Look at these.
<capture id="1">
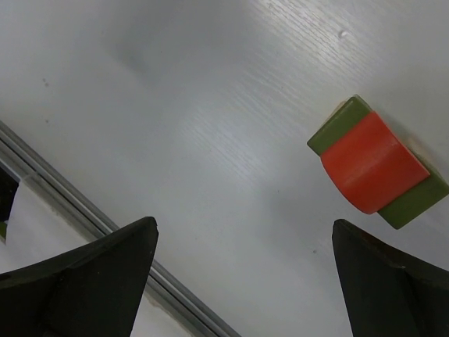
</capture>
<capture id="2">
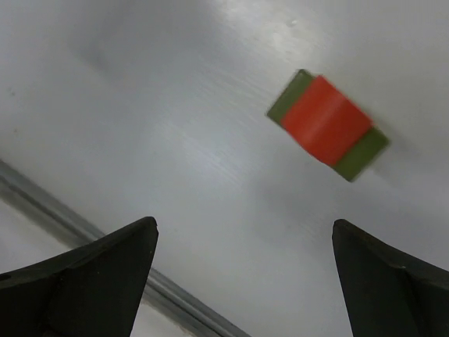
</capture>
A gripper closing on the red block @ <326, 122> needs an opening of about three centimetres.
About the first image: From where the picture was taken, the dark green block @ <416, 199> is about thirteen centimetres away.
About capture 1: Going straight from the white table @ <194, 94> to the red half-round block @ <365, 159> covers seventeen centimetres.
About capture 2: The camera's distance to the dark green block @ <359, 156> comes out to sixteen centimetres.
